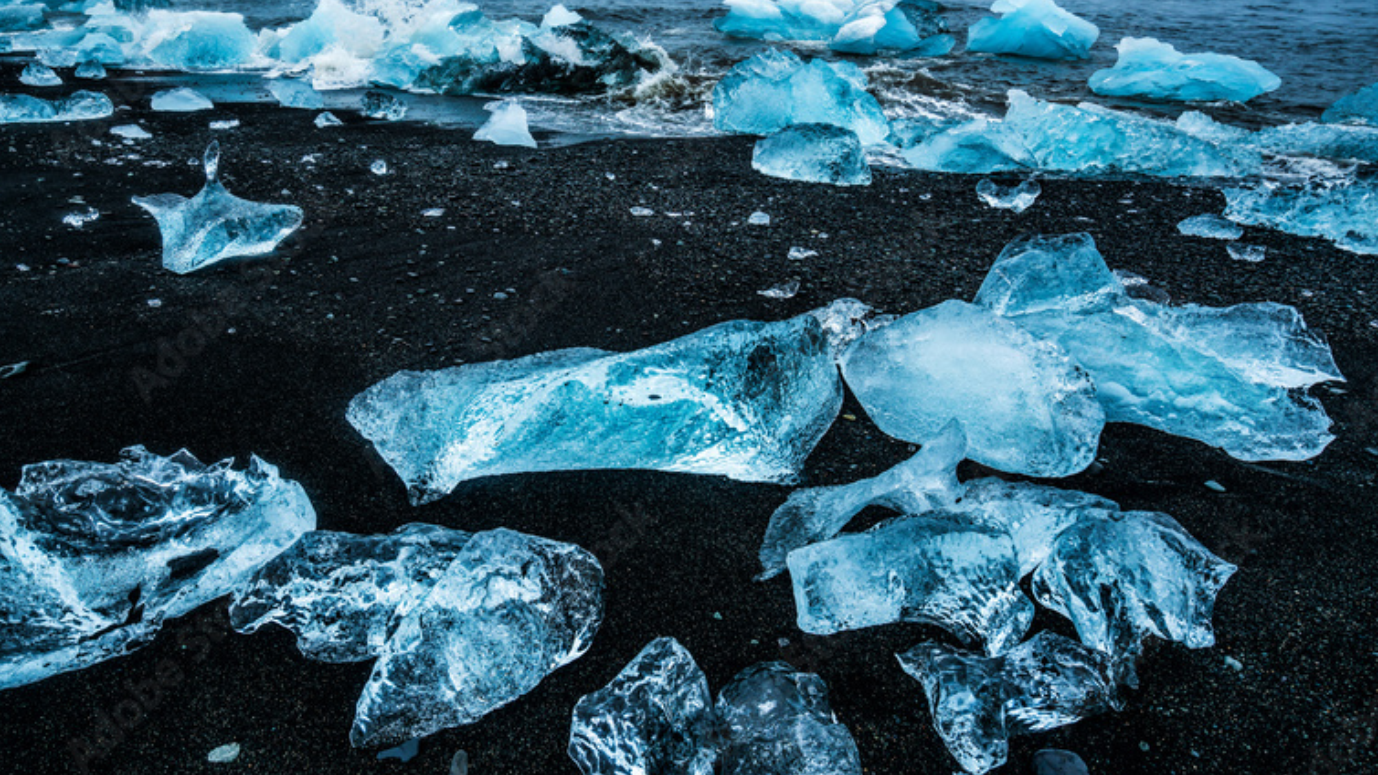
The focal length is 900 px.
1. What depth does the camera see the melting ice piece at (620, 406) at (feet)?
approx. 5.2 ft
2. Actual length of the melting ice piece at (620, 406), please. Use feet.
approx. 2.8 ft
